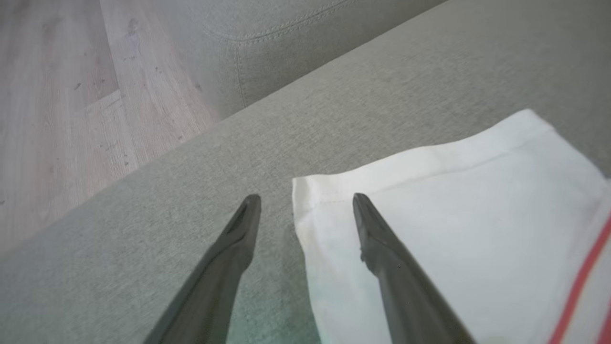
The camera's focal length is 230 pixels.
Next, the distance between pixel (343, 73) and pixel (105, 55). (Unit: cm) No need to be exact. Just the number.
113
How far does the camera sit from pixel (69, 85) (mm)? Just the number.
813
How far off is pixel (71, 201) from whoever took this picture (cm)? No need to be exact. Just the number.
59
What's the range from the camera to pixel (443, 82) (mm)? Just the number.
158
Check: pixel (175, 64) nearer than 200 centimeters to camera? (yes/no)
Yes.
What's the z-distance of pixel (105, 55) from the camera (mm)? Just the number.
865
